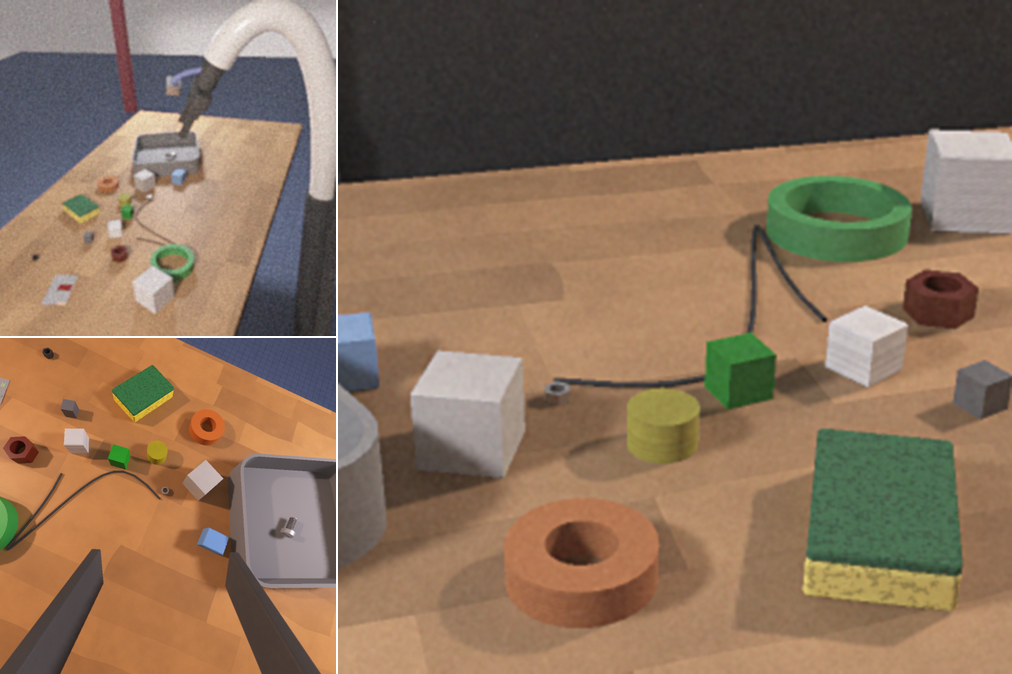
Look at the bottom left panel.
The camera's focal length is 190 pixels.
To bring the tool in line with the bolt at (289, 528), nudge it right.
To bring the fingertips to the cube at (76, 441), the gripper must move fifteen centimetres to the left, eight centimetres up and twenty-four centimetres forward.
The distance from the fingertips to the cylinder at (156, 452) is twenty-six centimetres.
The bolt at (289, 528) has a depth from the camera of thirty-three centimetres.
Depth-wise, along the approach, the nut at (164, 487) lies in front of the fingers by twenty-four centimetres.
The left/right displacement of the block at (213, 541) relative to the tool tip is seven centimetres to the right.
